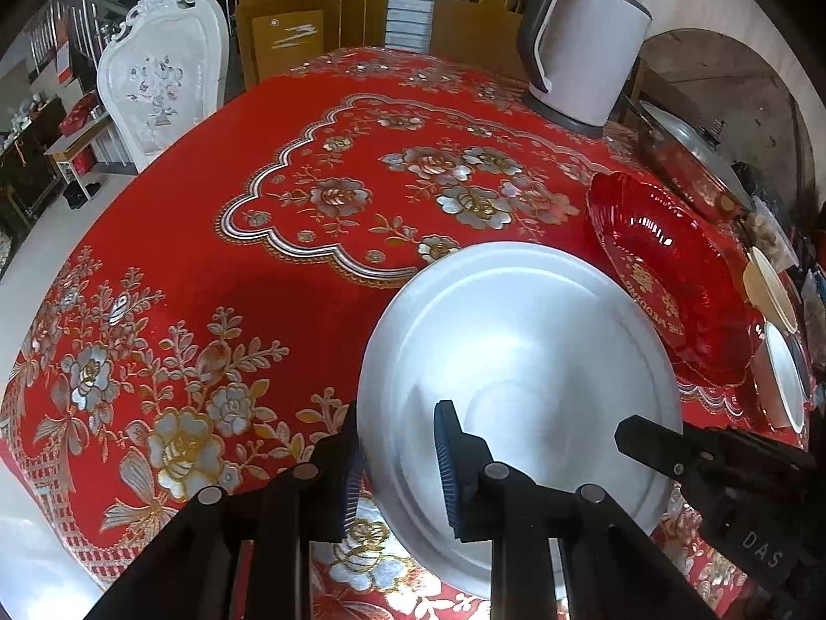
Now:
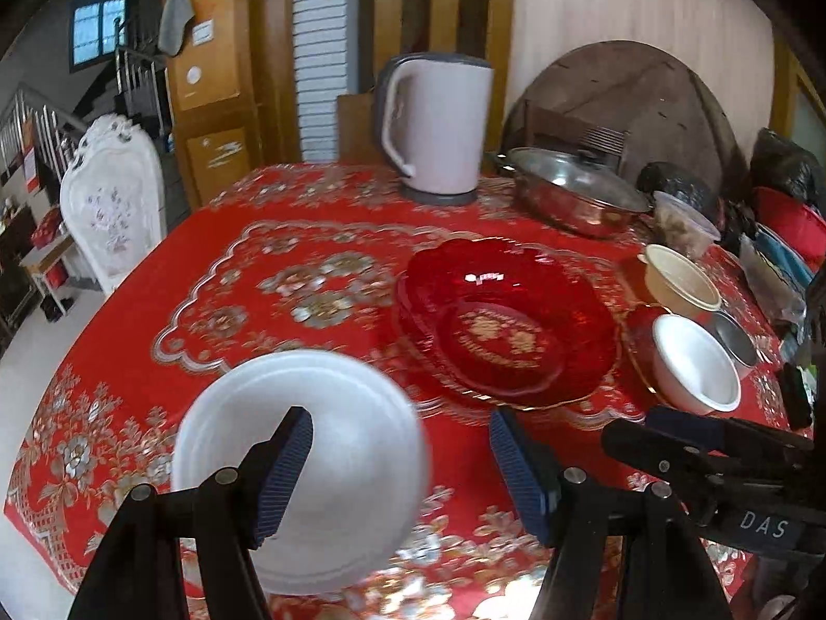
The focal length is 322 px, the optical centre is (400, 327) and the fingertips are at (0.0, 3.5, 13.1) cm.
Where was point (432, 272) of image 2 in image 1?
[610, 199]
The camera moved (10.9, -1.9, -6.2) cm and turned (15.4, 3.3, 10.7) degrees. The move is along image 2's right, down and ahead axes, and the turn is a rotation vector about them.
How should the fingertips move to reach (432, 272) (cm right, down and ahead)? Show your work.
Same point in image 1: (610, 199)
Lens distortion: too large to triangulate
Depth ≈ 30.1 cm
Right of the camera = (x - centre x) * depth / focal length = (432 - 400) * 30.1 / 322 = 3.0 cm
Down from the camera = (y - centre y) * depth / focal length = (272 - 327) * 30.1 / 322 = -5.1 cm
From the fingertips = (right, down, depth) - fingertips = (3.0, -5.1, 30.1) - (0.0, 3.5, 13.1) = (3.0, -8.6, 17.0) cm
Would the fingertips close on that exact spot? no
